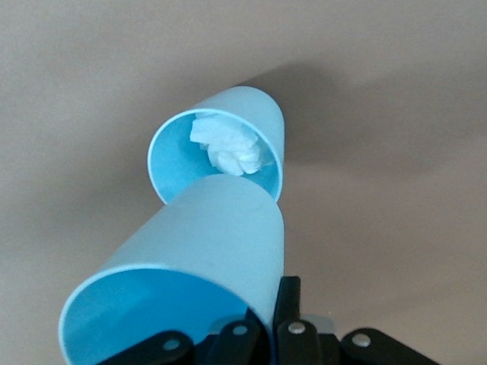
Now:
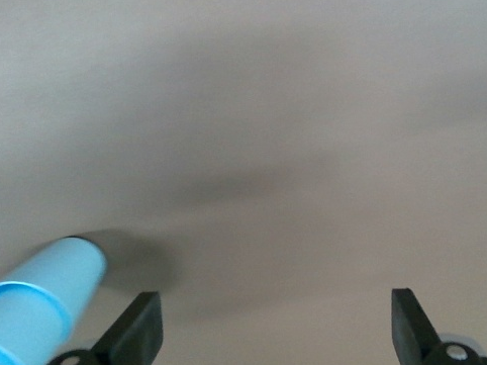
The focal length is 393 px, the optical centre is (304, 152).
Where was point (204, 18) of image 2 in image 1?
out of view
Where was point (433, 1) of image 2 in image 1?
out of view
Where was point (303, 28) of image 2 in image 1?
out of view
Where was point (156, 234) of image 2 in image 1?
[354, 64]
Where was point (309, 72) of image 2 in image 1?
out of view
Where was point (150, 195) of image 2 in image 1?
out of view
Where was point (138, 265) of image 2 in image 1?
[329, 123]
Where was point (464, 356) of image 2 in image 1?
on the gripper
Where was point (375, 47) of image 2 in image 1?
out of view
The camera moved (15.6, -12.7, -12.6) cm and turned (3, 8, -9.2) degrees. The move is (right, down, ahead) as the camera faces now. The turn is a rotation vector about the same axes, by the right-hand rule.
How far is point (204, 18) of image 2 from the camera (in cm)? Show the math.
Same point in image 1: out of view, so can't triangulate
Depth ~ 32.0 cm
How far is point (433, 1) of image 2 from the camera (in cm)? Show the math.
Same point in image 1: out of view, so can't triangulate
Depth ~ 30.9 cm
